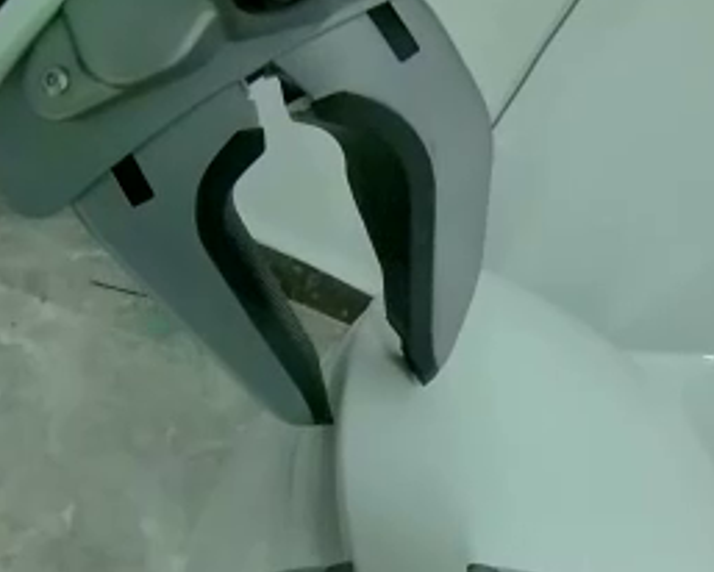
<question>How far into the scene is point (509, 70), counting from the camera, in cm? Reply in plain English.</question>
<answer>Looking through the camera, point (509, 70) is about 53.3 cm away.</answer>
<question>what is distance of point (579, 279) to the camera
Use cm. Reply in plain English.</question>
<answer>In camera coordinates, point (579, 279) has a depth of 76.9 cm.</answer>
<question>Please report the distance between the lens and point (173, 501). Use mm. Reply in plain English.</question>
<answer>In this image, the depth of point (173, 501) is roughly 449 mm.</answer>
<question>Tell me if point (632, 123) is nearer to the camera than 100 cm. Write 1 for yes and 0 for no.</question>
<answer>1</answer>
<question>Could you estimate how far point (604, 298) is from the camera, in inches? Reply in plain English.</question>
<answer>Point (604, 298) is at a depth of 31.5 in.</answer>
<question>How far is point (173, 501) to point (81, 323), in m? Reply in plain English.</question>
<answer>The estimated distance from point (81, 323) to point (173, 501) is 0.272 m.</answer>
